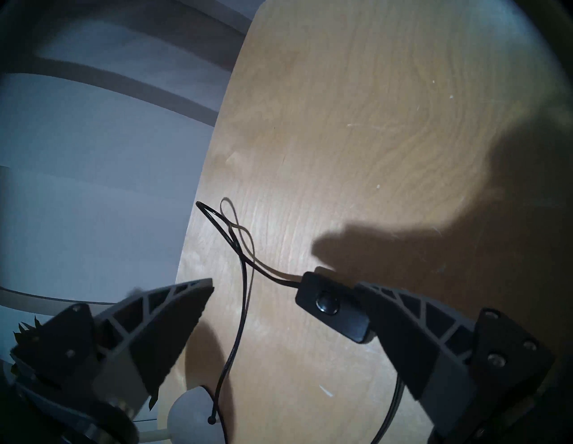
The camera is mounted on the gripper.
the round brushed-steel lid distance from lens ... Round brushed-steel lid not visible
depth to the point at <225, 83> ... 154 cm
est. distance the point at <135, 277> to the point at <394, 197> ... 173 cm
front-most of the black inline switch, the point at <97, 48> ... The black inline switch
